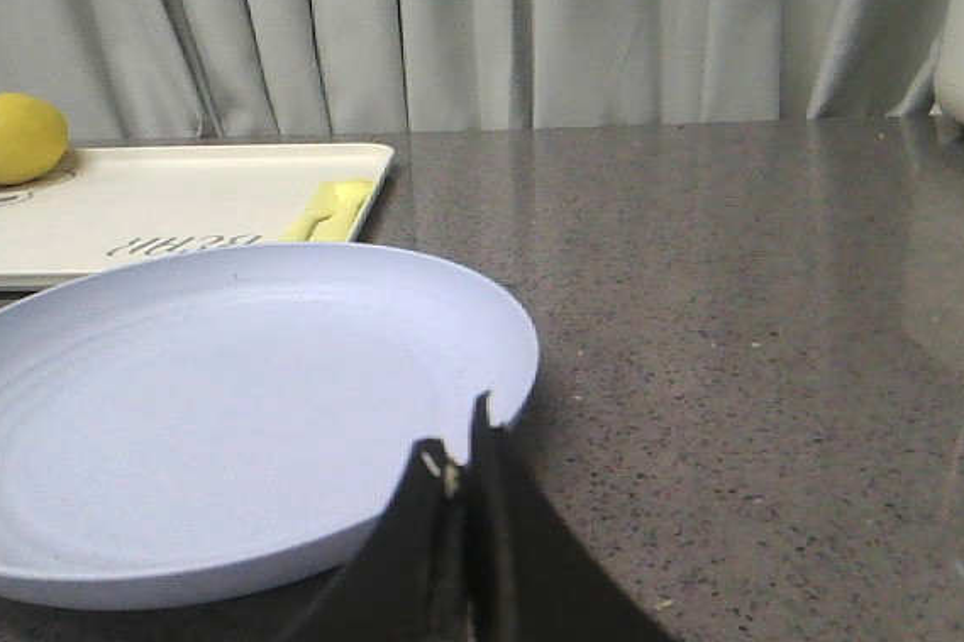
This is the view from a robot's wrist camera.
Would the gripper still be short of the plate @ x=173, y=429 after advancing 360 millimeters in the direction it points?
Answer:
No
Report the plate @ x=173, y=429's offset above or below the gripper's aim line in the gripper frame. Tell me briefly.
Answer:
The gripper should go 94 millimeters down.
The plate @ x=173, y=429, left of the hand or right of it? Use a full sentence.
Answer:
For alignment with the plate @ x=173, y=429, the direction of travel is left.
